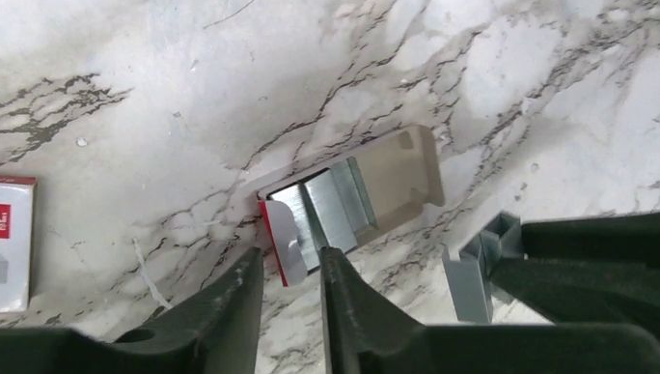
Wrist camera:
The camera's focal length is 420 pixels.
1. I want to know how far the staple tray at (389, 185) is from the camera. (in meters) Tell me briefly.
Depth: 0.18m.
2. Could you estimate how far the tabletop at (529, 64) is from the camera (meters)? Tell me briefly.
The depth is 0.21m.
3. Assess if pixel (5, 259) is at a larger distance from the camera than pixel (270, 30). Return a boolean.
False
